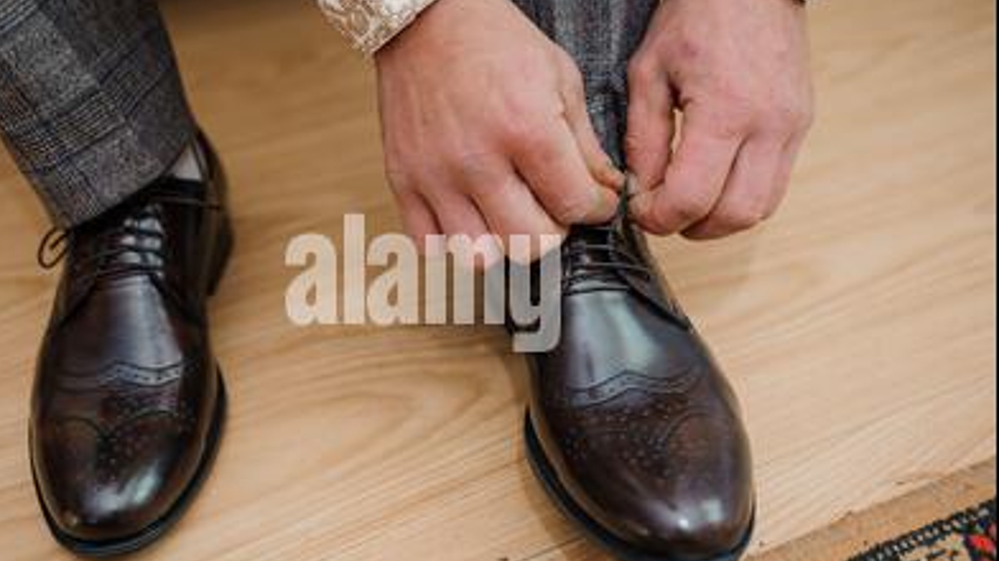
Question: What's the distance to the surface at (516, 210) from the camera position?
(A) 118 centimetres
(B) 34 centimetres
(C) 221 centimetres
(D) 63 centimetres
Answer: D

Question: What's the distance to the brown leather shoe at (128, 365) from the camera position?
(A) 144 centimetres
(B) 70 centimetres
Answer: B

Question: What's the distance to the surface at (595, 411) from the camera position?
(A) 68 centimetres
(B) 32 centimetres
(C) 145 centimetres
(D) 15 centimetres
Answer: A

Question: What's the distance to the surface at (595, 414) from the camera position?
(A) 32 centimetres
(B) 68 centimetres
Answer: B

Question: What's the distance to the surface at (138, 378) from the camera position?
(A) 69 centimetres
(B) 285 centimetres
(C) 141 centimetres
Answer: A

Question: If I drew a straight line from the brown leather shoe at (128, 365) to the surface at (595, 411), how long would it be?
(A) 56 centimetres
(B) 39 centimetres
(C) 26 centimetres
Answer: C

